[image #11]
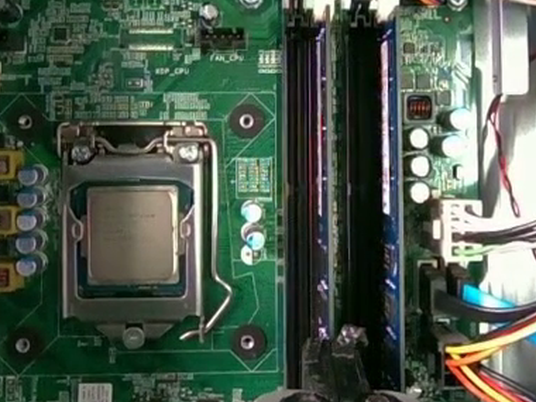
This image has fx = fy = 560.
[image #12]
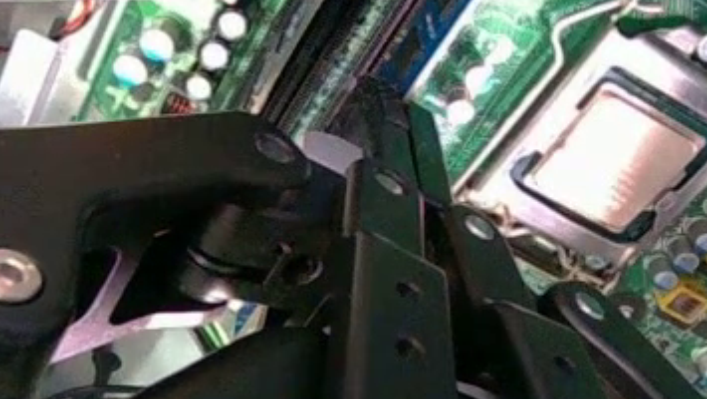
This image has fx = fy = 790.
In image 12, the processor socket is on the right.
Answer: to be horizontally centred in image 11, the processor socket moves right.
